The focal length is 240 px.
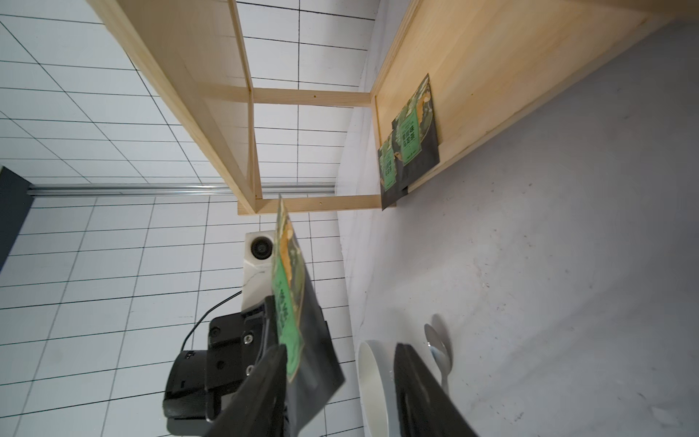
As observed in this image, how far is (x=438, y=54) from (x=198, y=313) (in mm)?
770

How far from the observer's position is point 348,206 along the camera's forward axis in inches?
13.72

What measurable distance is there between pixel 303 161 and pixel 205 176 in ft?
1.053

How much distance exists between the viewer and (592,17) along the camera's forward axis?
122mm

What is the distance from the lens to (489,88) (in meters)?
0.174

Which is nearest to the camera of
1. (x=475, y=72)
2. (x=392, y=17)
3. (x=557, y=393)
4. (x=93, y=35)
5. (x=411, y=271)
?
(x=557, y=393)

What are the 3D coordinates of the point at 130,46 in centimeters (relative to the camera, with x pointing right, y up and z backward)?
(-8.9, 6.8, -10.3)

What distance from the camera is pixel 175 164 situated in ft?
2.398

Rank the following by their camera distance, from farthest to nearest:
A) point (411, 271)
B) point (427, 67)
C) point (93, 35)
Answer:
point (93, 35) → point (411, 271) → point (427, 67)

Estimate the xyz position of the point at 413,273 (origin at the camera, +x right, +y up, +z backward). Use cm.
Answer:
(10.0, -7.0, -33.3)

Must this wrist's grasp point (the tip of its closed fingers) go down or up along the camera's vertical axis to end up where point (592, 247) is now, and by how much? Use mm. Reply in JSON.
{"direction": "up", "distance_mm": 36}

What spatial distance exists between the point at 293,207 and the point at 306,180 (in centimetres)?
55.4

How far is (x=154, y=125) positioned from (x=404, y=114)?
2.065 ft

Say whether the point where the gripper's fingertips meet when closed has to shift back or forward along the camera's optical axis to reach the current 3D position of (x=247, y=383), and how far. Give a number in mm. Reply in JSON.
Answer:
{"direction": "back", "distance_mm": 21}

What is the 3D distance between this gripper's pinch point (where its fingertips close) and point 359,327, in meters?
0.560

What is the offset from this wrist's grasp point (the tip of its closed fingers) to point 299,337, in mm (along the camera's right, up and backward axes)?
(-18, 2, -12)

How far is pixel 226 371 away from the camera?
0.184 metres

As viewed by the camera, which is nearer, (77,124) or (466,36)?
(466,36)

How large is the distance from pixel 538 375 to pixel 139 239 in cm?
93.9

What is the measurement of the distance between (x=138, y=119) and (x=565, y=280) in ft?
2.623

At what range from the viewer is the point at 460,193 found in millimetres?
234

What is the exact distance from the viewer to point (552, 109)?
0.485 feet

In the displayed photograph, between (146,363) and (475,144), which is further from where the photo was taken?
(146,363)

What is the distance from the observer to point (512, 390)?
0.184 meters

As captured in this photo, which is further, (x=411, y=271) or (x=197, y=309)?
(x=197, y=309)

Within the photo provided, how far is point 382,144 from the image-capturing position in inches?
14.35

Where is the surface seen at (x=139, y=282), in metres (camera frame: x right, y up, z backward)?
(-0.565, -0.167, -0.691)
